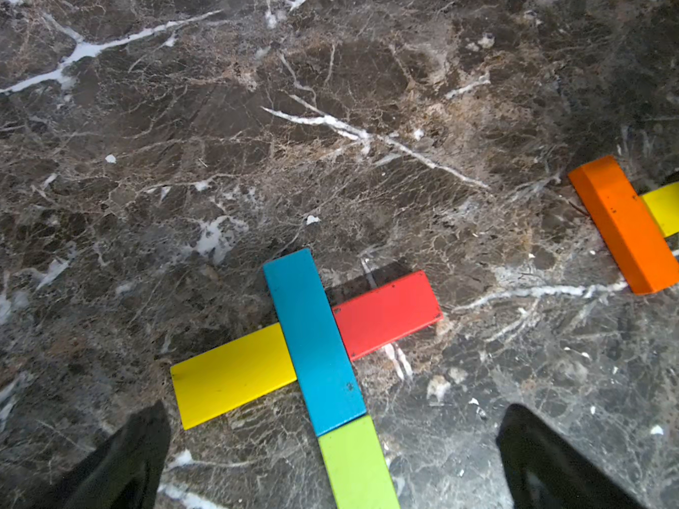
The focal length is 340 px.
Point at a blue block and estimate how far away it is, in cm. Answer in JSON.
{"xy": [313, 337], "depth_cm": 18.6}
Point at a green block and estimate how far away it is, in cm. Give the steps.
Pixel: (362, 479)
Edges: (333, 494), (390, 476)
Size in pixels = √((390 − 333)² + (494 − 476)²) = 60 px
True size ≈ 3.0 cm
Distance = focal length × true size / size in pixels = 340 × 3.0 / 60 = 17.0 cm
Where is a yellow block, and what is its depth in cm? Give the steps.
Pixel: (233, 377)
Edges: (177, 399), (288, 352)
Size in pixels = √((288 − 177)² + (399 − 352)²) = 121 px
True size ≈ 5.9 cm
Distance = focal length × true size / size in pixels = 340 × 5.9 / 121 = 16.6 cm
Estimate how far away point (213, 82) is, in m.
0.245
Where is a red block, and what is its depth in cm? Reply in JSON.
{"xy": [385, 315], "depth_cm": 19.4}
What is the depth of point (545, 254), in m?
0.231
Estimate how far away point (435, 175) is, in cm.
24.1
